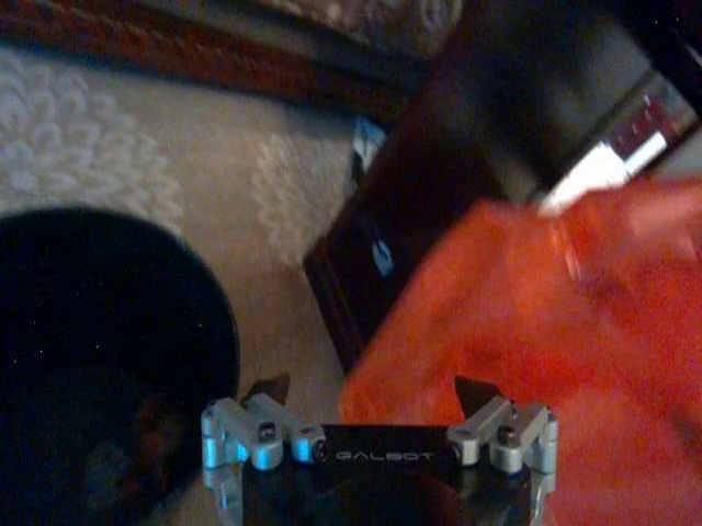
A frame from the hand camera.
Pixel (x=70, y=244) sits 33.2 cm from the camera.
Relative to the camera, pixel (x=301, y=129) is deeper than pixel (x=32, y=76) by 38.6 cm.
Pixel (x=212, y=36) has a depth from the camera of 71.9 cm.
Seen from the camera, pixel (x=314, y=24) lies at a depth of 73.1 cm.
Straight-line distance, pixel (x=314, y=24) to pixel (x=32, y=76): 51.0 cm.
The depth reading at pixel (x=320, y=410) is 64.5 cm.
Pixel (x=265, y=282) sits 70.9 cm from the camera.
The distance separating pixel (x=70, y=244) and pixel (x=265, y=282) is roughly 38.9 cm.
